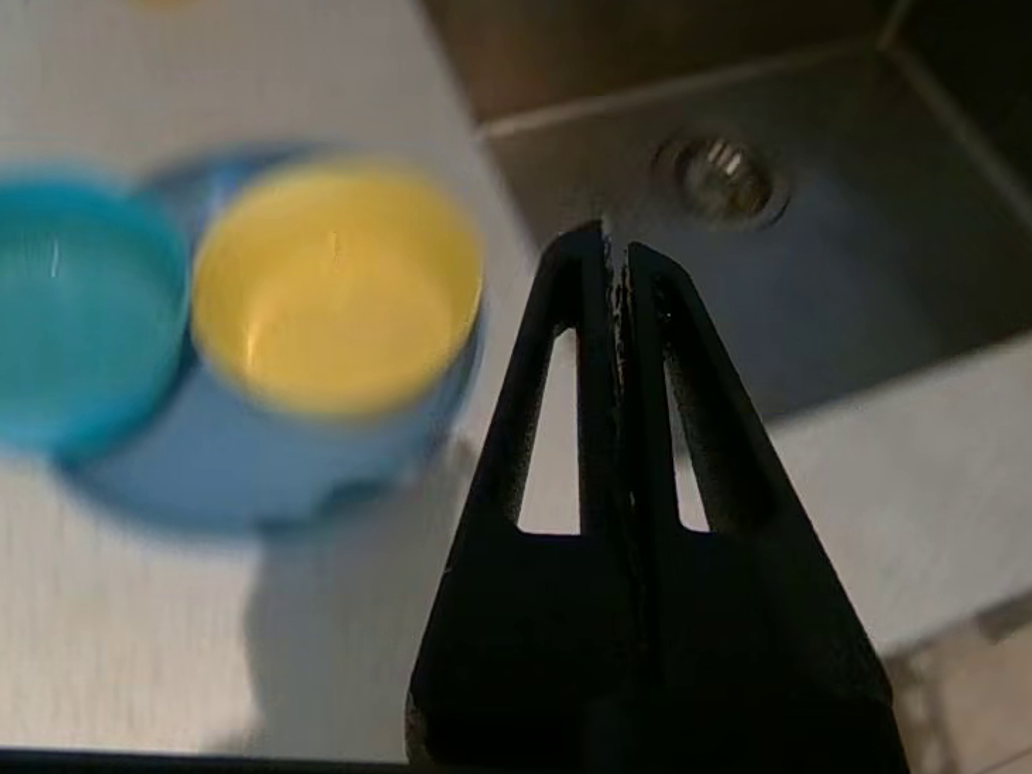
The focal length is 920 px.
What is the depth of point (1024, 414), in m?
0.422
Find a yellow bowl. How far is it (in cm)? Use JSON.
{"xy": [340, 254], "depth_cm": 42.4}
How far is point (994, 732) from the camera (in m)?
1.125
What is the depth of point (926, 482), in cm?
40.1
